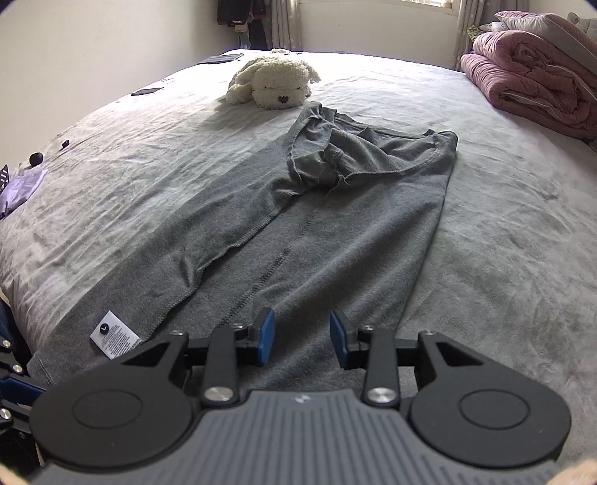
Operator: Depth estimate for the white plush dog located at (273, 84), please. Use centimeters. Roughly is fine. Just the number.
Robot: 52
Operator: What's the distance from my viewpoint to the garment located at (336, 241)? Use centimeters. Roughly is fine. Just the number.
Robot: 26
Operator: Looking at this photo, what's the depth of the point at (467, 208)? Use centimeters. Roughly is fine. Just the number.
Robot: 30
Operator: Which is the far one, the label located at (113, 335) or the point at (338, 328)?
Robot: label located at (113, 335)
